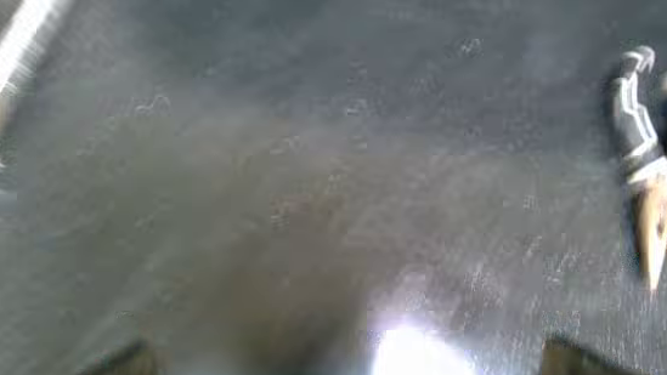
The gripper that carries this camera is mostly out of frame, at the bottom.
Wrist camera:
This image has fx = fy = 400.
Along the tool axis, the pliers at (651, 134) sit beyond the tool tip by 242mm.
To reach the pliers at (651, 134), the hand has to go right.
